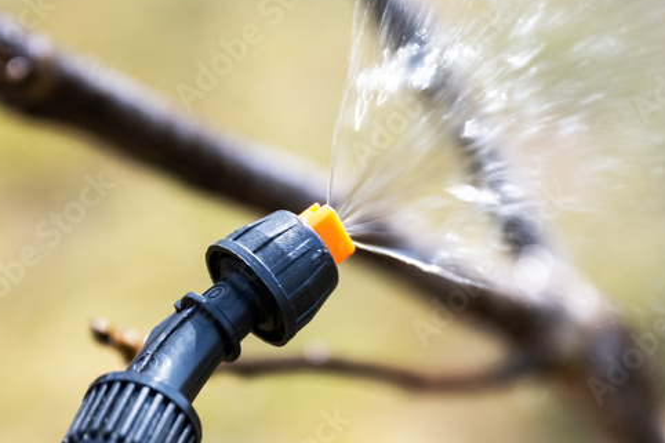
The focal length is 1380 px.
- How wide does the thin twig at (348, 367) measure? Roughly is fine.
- 6 millimetres
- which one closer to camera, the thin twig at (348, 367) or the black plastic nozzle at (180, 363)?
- the black plastic nozzle
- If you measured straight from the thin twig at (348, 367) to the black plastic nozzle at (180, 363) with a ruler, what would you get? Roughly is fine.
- 144 millimetres
